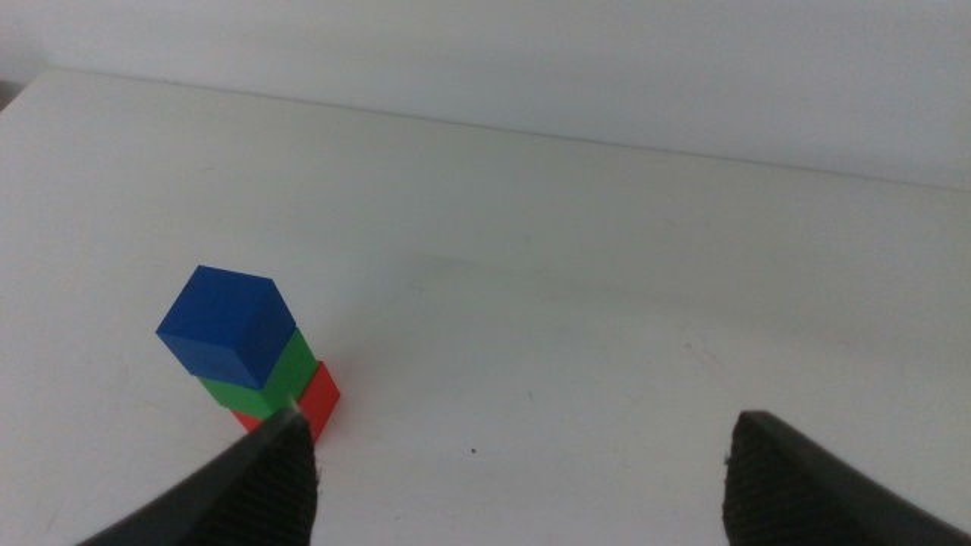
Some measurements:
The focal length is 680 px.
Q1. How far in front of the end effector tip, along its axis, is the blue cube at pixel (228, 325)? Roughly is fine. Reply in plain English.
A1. I'd say 10 inches.

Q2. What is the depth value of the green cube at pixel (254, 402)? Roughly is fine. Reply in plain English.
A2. Looks like 17 inches.

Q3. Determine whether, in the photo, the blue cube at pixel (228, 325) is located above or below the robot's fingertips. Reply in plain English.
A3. The blue cube at pixel (228, 325) appears above the robot's fingertips in the photo.

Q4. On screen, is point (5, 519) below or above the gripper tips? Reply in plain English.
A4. Point (5, 519) appears below the gripper tips in the image.

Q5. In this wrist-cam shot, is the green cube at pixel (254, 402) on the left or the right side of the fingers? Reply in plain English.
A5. Left, as far as I can tell.

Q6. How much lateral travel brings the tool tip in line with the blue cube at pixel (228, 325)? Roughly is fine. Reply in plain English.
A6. 6 inches to the left or so.

